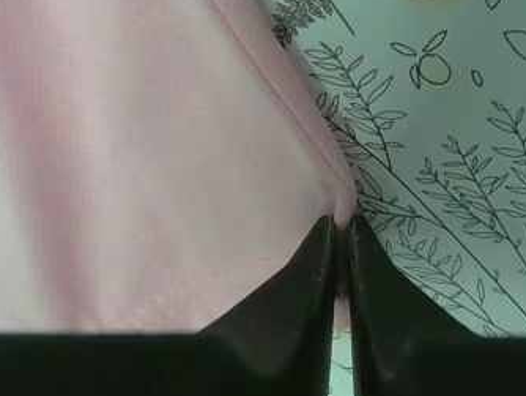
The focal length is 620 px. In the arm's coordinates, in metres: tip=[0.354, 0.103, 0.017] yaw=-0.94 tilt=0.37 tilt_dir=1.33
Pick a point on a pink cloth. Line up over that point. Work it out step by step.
Pink cloth: at (88, 145)
Where the gripper would land: (344, 219)
Error right in the image ≈ -0.066 m
Error up in the image ≈ 0.013 m
Image right, in the arm's axes = (cos(yaw), sin(yaw)) = (cos(-0.94), sin(-0.94)) = (0.590, -0.808)
Image up, in the arm's axes = (-sin(yaw), cos(yaw)) = (0.808, 0.590)
Move = error right · image right + error up · image up = -0.066 · (0.590, -0.808) + 0.013 · (0.808, 0.590) = (-0.028, 0.061) m
Goal = tip + move = (0.354, 0.103) + (-0.028, 0.061) = (0.326, 0.164) m
Length of the move = √((-0.028)² + 0.061²) = 0.067 m
Lined up before moving (within 0.02 m)? 0.067 ≥ 0.02, so no
